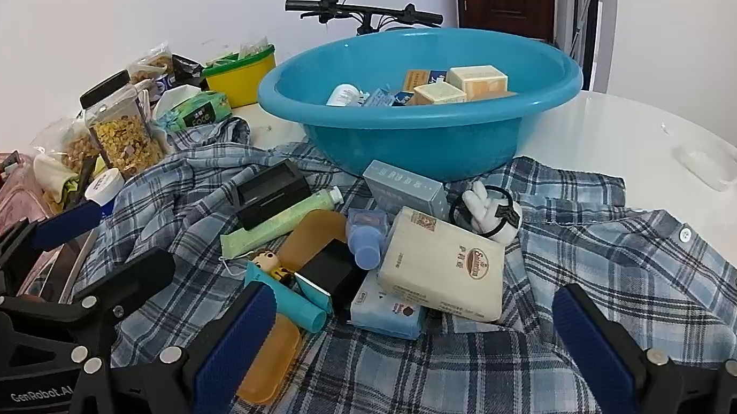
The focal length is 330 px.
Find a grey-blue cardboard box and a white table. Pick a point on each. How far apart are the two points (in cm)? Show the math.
Grey-blue cardboard box: at (408, 188), depth: about 23.5 cm
White table: at (627, 132), depth: about 37.0 cm
Gap across the image: about 30.4 cm
Depth gap = 37.0 - 23.5 = 13.5 cm
Distance = sqrt(gap across the image^2 + depth gap^2) = sqrt(30.4^2 + 13.5^2) = 33.3 cm
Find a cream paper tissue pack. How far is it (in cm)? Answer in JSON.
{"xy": [445, 266], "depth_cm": 18.8}
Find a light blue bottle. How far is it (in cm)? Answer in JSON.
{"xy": [366, 244], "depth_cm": 17.9}
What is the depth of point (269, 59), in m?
0.53
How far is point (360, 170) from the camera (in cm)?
28.8
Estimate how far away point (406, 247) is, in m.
0.19
